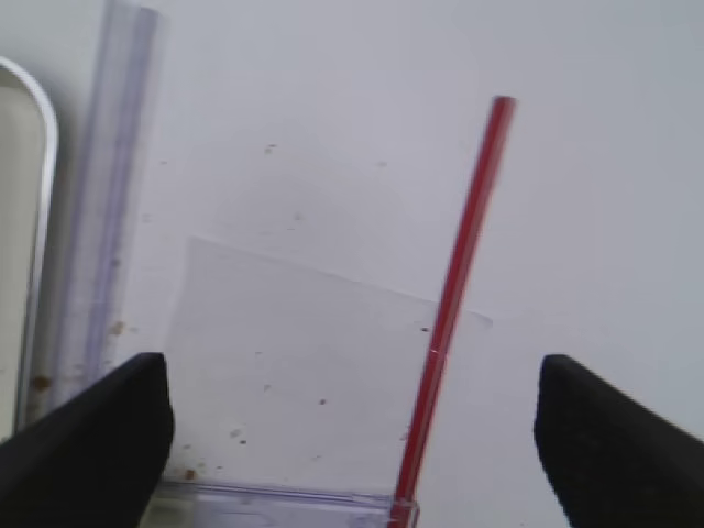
How much farther off is the point at (x=201, y=217) than the point at (x=128, y=417)?
I'd say 149 millimeters.
